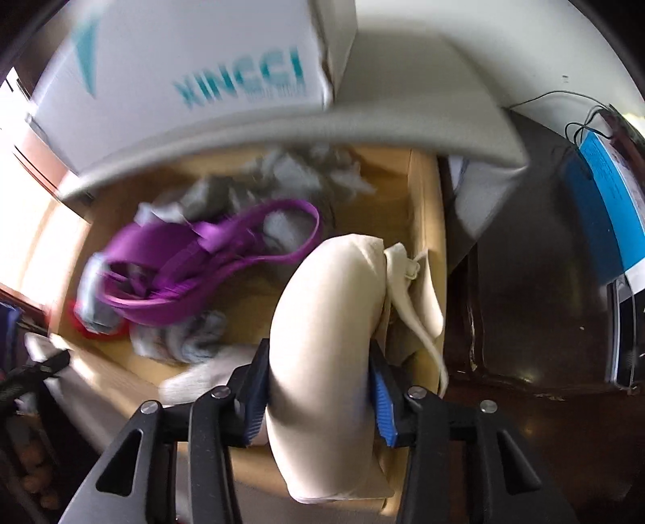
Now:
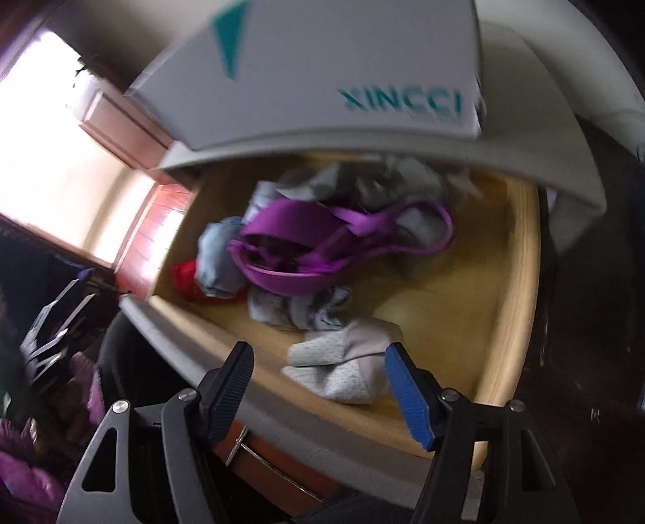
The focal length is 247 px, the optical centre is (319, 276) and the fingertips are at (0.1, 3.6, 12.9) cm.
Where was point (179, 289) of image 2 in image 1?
[78, 327]
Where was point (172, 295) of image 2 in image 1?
[73, 334]
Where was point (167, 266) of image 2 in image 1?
[65, 304]
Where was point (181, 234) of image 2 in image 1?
[76, 268]
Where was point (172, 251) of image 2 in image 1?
[69, 288]
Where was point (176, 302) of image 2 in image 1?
[77, 341]
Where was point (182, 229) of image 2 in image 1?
[78, 262]
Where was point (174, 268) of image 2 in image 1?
[70, 305]
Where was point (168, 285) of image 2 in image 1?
[69, 324]
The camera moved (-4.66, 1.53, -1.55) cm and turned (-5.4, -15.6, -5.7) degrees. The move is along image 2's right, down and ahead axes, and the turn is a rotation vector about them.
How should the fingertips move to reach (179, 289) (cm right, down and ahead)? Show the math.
In image 1: (78, 327)
Lens distortion: too large to triangulate
Estimated depth ≈ 29.2 cm
Right of the camera ≈ -18.7 cm
Down from the camera ≈ 1.7 cm
Offset = (right, down, depth) − fingertips = (-18.7, 1.7, 29.2) − (0.1, 3.6, 12.9) = (-18.8, -1.9, 16.3) cm
Between the fingers? no
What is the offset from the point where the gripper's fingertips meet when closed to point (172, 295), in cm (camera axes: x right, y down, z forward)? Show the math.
In image 1: (73, 334)
Lens distortion: too large to triangulate
Estimated depth ≈ 29.7 cm
Right of the camera ≈ -20.3 cm
Down from the camera ≈ 2.6 cm
Offset = (right, down, depth) − fingertips = (-20.3, 2.6, 29.7) − (0.1, 3.6, 12.9) = (-20.4, -1.0, 16.8) cm
Between the fingers? no
